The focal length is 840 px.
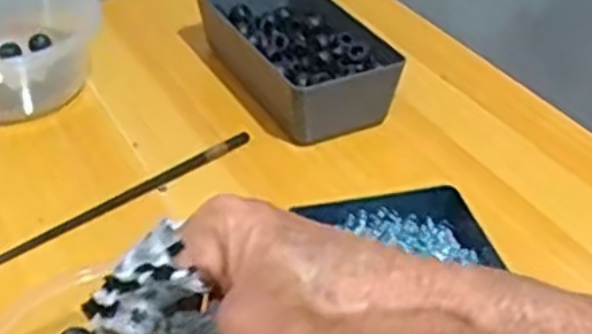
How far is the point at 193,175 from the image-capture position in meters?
0.552

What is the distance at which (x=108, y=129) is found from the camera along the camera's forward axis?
59.7 cm

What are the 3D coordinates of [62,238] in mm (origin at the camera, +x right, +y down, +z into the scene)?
(-140, 43, 503)

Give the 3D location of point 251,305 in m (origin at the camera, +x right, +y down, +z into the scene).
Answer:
(-0.016, 0.050, 0.306)

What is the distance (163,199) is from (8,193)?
9.9 cm

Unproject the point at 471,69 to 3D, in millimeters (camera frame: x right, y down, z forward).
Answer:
(140, -78, 665)

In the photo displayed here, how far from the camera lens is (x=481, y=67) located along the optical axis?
66.3 centimetres

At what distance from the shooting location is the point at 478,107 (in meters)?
0.629

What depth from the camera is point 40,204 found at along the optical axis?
525mm

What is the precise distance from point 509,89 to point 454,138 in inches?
3.30

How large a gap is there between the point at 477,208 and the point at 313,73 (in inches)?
5.99

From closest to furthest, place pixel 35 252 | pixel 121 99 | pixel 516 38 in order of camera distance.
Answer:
1. pixel 35 252
2. pixel 121 99
3. pixel 516 38

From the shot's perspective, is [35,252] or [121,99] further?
[121,99]

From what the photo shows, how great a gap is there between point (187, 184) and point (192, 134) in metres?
0.060

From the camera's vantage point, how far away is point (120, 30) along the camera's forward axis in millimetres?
718

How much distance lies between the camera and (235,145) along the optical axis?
0.582 meters

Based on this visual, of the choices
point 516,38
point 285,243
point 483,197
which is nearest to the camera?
point 285,243

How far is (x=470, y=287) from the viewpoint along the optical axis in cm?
30.5

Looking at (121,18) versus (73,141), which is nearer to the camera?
(73,141)

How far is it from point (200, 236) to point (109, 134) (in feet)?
0.947

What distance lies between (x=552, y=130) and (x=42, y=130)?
367 mm

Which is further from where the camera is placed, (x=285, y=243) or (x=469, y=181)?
(x=469, y=181)

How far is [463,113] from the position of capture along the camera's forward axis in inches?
24.46
